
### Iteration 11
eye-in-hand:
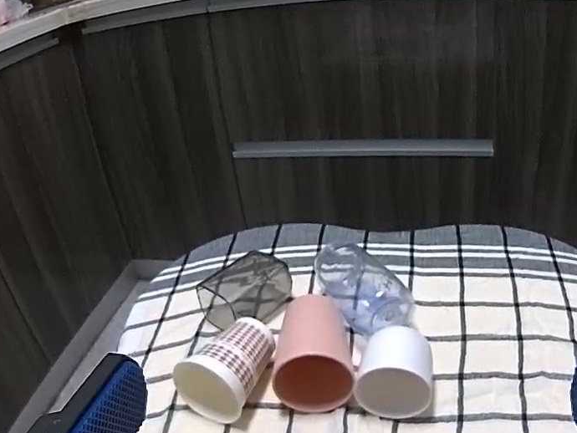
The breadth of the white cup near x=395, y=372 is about 6.4 centimeters.

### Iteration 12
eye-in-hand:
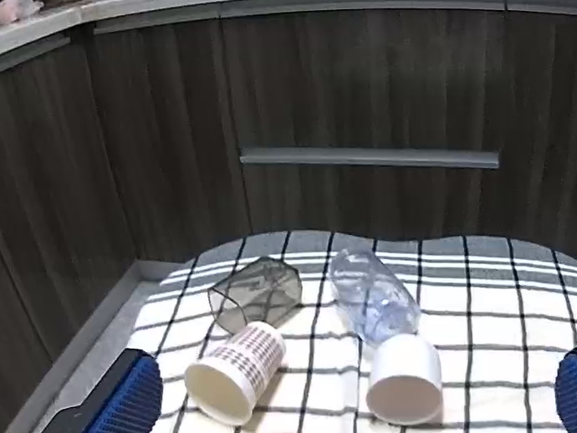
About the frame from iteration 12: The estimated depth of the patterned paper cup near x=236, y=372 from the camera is 43.1 centimeters.
